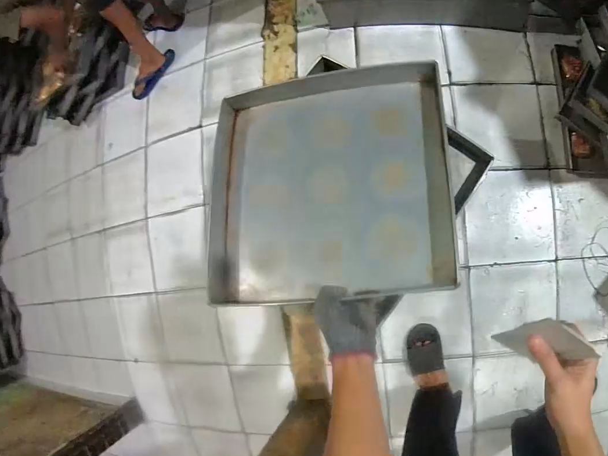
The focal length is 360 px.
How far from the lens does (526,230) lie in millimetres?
956

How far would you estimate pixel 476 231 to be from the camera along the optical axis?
3.292 feet

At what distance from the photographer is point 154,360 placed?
1392 mm

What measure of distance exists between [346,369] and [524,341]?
9.57 inches

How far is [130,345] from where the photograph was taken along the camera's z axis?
1.415 m

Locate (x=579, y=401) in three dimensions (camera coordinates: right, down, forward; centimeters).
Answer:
(28.8, 18.3, 26.9)

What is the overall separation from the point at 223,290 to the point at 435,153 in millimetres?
478

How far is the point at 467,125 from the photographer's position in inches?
40.31

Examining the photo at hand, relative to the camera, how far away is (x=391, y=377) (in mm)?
1074

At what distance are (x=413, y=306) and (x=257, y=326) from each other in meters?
0.541

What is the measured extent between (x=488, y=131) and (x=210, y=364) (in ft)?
4.233

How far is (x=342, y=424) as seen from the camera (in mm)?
408

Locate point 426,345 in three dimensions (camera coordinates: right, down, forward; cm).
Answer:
(37.6, 36.7, 103.6)

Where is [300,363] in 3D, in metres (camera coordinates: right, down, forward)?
(-0.025, 0.447, 1.159)

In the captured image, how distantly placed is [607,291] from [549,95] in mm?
685

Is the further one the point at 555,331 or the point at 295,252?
the point at 295,252

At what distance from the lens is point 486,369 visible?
3.240 ft

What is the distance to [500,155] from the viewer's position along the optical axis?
3.297 feet

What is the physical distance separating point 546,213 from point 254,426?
1.295m
